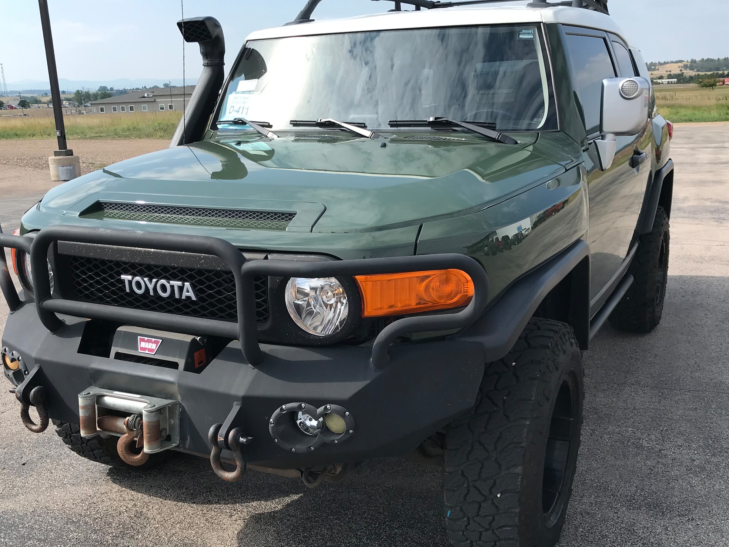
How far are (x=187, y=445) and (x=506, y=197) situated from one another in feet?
4.16

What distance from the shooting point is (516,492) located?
7.92 feet

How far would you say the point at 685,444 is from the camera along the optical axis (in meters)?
3.70

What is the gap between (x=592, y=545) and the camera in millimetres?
2864

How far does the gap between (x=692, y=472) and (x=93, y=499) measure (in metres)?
2.62

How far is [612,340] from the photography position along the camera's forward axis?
17.6 feet

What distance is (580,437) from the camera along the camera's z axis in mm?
3334

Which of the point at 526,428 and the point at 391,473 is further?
the point at 391,473

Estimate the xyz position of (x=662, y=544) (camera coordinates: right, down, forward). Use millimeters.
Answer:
(1107, 1007, 2850)

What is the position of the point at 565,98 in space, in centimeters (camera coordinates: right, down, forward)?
(88, -76, 342)

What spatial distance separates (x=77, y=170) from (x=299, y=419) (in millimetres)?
15601

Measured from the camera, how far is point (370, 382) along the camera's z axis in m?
2.12

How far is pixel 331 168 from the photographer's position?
2727 mm

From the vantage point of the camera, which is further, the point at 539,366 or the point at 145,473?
the point at 145,473

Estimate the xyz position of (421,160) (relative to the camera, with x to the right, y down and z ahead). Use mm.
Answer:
(206, -405, 2797)

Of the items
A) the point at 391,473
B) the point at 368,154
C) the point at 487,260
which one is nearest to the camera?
the point at 487,260

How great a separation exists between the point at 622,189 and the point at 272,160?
83.0 inches

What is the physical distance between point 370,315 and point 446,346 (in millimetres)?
236

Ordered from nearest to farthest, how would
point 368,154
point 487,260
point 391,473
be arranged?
1. point 487,260
2. point 368,154
3. point 391,473

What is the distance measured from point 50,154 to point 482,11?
2519 cm

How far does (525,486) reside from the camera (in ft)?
7.97

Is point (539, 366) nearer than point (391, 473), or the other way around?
point (539, 366)

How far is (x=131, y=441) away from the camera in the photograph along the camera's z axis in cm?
236
